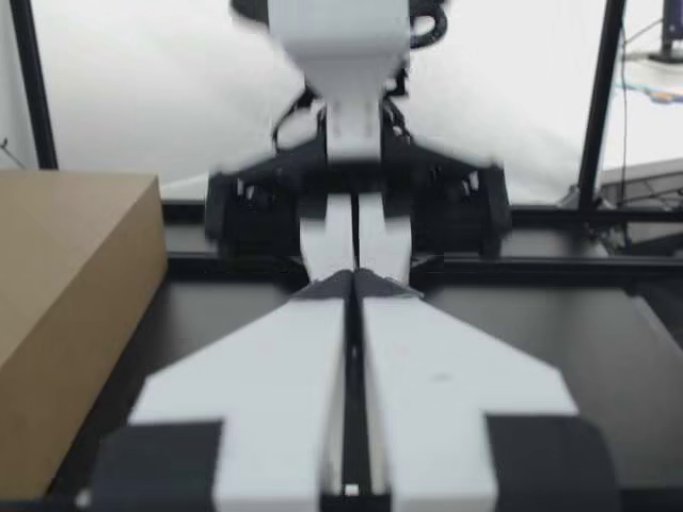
For the point at <104, 133> versus the point at <654, 388>, the deeper object is the point at <104, 133>.
From the lens, the point at <518, 22> is about 0.896m away.
The image puts the point at <62, 178> at a depth of 0.722m.
